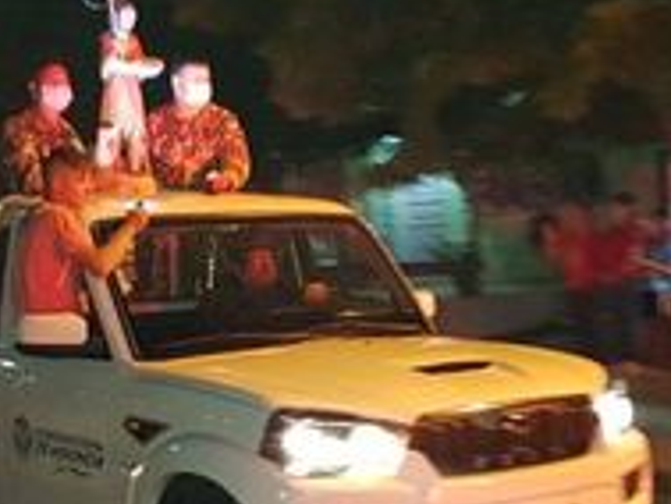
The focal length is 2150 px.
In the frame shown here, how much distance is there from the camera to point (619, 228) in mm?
18433

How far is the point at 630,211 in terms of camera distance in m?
18.5

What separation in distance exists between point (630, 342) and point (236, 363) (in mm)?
11661

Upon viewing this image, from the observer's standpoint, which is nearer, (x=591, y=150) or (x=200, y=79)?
(x=200, y=79)

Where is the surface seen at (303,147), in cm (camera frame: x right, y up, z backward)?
(-43, 139, -2861)

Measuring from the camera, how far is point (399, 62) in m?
20.1

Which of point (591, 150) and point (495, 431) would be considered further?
point (591, 150)

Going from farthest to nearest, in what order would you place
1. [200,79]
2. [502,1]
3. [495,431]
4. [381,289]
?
[502,1]
[200,79]
[381,289]
[495,431]

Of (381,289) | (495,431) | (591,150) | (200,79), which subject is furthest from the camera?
(591,150)

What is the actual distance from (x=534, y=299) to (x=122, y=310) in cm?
1781

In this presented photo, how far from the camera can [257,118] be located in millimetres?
28538

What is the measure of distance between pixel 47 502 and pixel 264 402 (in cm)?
168

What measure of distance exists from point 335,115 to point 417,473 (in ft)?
46.3

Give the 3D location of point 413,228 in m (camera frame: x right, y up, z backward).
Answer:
(1.13, 0.33, -30.98)

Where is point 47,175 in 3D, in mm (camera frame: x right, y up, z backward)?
(-1167, 310, -8724)

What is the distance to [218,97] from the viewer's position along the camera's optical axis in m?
28.9

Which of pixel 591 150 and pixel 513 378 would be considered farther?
pixel 591 150

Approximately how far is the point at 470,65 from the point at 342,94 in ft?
6.06

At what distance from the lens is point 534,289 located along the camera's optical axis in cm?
2675

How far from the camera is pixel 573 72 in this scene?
17997 millimetres

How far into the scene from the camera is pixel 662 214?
73.5 ft

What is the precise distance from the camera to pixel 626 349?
1908 cm

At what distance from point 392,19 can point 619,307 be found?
338cm
